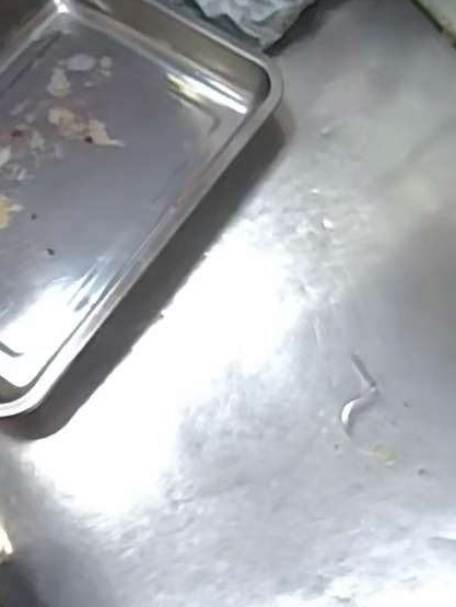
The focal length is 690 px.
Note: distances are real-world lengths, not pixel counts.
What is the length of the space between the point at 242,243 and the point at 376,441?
0.208m

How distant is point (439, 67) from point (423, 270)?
21.2cm

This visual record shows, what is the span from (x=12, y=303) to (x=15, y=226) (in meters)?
0.072

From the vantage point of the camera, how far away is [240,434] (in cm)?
56.1

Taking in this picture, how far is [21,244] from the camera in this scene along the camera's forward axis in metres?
0.621

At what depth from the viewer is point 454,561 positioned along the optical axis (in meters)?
0.510

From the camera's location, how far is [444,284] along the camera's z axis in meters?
0.584

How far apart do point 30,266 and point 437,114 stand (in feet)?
1.281

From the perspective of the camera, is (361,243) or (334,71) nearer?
(361,243)

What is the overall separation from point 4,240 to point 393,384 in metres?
0.358

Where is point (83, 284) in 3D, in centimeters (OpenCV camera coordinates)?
(-12.2, -1.4, 60.4)

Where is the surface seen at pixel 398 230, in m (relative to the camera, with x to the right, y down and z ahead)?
(0.152, -0.064, 0.611)

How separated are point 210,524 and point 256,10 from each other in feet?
1.518

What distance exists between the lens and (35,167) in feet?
2.141

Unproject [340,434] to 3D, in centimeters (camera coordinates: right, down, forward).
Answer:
(9.2, 10.7, 55.4)

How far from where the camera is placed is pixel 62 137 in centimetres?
66.3

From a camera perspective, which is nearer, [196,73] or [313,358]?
[313,358]

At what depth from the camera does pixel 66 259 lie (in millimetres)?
613

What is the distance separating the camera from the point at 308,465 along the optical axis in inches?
21.58

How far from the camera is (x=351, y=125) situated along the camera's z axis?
2.135 feet
